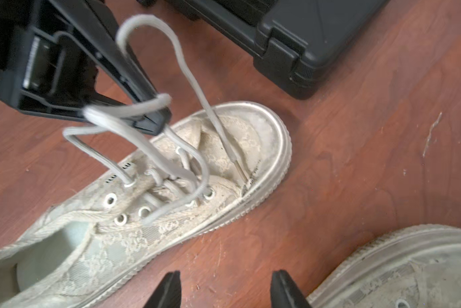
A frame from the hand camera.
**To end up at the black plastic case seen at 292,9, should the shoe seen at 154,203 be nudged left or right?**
right

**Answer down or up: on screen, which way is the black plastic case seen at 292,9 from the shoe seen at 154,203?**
up

